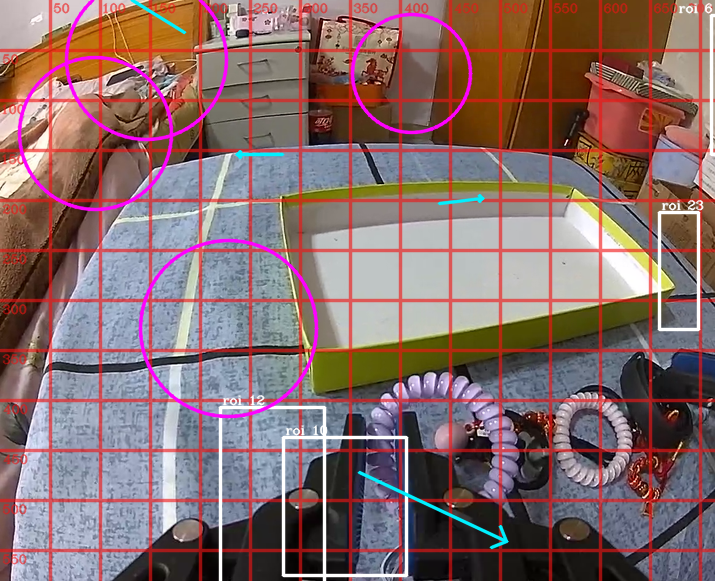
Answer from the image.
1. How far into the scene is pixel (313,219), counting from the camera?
approximately 28.4 cm
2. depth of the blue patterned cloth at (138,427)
approximately 16.0 cm
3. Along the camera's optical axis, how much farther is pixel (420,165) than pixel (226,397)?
approximately 20.6 cm
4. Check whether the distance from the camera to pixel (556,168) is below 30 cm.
nope
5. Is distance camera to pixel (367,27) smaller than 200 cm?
yep
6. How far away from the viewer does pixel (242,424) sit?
approximately 17.1 cm
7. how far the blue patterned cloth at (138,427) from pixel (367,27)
approximately 167.7 cm
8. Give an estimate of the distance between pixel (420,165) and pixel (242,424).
approximately 31.7 cm
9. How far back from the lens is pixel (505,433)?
approximately 11.5 cm
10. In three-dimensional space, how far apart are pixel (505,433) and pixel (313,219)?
approximately 21.4 cm
